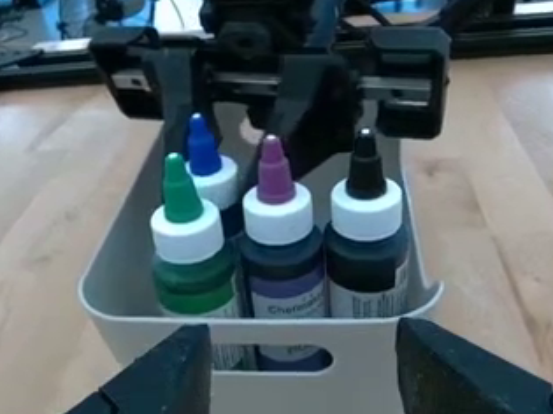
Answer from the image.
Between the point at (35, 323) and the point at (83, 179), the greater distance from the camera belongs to the point at (83, 179).
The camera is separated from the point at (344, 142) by 276mm.
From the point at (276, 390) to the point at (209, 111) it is 140mm.
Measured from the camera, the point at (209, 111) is 283mm away.
